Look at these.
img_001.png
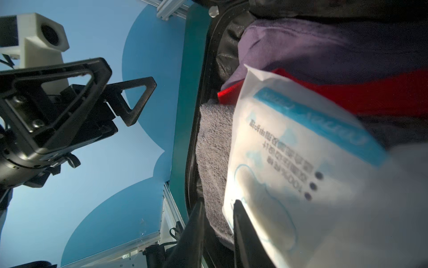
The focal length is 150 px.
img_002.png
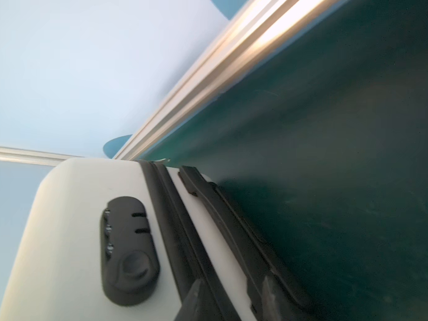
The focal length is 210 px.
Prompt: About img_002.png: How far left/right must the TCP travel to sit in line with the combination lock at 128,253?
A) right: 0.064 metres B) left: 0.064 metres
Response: B)

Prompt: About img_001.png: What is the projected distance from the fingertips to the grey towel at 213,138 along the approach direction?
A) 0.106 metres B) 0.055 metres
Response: A)

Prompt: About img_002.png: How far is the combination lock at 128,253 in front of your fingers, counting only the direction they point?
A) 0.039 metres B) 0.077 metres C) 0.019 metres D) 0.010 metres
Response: A)

